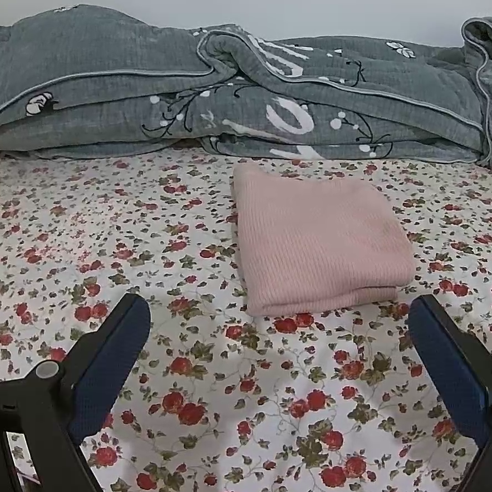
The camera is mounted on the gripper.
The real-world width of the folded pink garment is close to 0.194 meters.
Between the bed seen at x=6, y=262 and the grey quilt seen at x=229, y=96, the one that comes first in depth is the bed.
